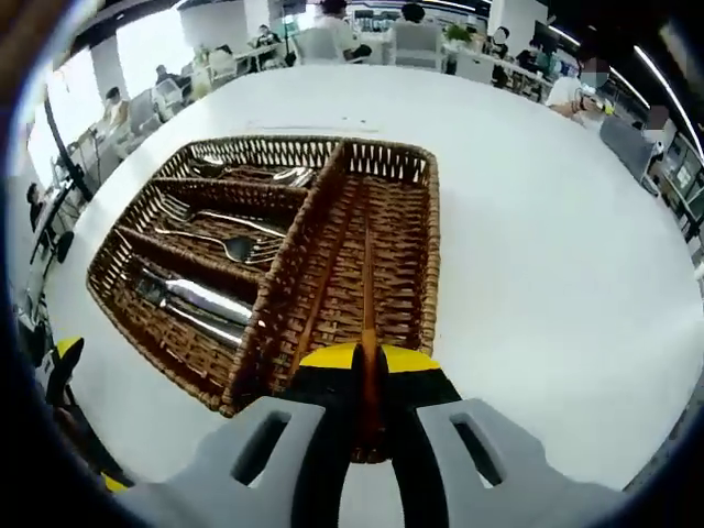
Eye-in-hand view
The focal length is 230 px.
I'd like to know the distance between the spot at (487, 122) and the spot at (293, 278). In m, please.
0.49 meters
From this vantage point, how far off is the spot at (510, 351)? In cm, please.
15 centimeters
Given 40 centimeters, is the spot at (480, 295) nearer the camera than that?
yes
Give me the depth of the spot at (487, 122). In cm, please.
40 centimeters
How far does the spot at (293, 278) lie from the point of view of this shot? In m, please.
0.17 meters
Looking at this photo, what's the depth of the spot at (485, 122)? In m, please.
0.40 meters
